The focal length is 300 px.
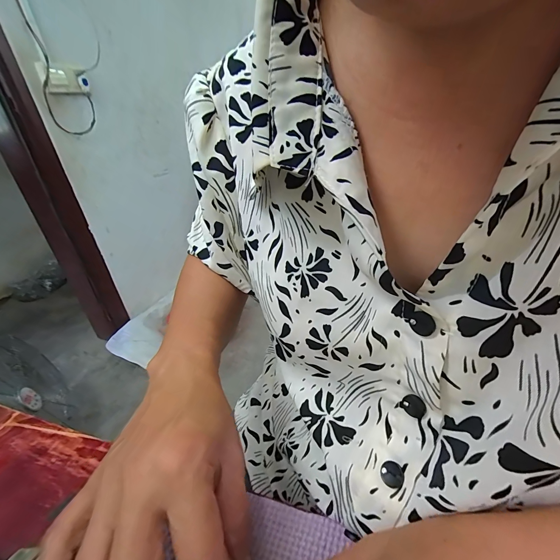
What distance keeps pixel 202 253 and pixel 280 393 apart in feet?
0.563

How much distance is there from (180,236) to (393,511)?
6.133 ft

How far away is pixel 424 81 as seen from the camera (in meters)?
0.118

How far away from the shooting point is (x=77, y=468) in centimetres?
23.6

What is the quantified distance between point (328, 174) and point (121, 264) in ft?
4.919

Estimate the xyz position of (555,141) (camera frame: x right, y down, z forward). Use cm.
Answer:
(8.0, -4.0, 8.6)

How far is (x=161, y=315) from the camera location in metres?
1.568

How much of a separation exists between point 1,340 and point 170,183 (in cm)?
113.8

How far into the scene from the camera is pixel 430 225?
132mm

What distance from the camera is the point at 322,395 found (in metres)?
0.211

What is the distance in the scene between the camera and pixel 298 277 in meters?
0.188

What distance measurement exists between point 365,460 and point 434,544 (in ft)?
0.184

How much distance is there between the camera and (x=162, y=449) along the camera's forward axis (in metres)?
0.144

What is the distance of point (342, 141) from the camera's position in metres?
0.135

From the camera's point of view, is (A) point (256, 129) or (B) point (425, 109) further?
(A) point (256, 129)

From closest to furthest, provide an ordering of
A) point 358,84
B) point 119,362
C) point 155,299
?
1. point 358,84
2. point 119,362
3. point 155,299

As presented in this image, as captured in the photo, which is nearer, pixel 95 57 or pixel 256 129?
pixel 256 129

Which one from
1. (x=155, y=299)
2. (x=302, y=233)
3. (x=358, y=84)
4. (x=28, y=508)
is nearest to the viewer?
(x=358, y=84)

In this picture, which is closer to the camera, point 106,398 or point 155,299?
point 106,398

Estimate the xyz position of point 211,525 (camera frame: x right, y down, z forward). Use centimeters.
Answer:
(-3.1, 11.0, 13.3)

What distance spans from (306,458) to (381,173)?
207mm

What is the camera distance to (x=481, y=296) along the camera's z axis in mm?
123

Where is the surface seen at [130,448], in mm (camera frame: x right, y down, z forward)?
(-77, 87, 152)
